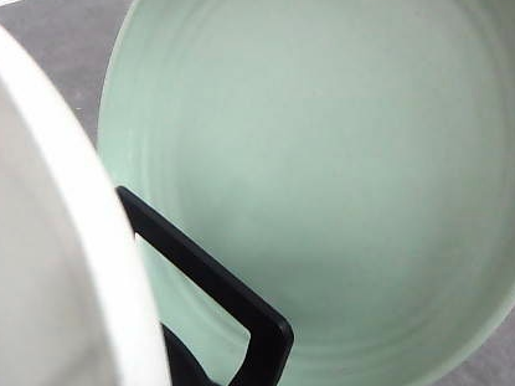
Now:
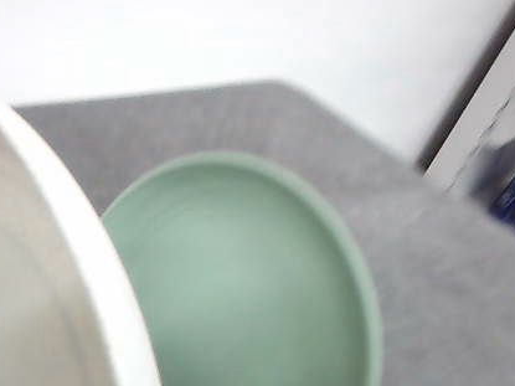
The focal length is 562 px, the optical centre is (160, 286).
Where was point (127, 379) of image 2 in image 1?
moved
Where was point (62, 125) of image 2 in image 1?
[70, 9]
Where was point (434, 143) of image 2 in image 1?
out of view
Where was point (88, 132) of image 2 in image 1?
[100, 10]
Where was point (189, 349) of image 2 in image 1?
[265, 182]
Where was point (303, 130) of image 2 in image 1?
out of view
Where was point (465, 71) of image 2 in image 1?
out of view
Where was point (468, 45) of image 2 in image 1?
out of view
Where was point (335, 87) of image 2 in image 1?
out of view
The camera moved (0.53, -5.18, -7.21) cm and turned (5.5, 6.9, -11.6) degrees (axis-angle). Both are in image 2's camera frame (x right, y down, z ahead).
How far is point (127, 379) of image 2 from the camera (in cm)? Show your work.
In image 1: it moved, so can't triangulate
Depth by eye ≈ 8.6 cm
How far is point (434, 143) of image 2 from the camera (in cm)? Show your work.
In image 1: out of view, so can't triangulate
Depth by eye ≈ 132.3 cm
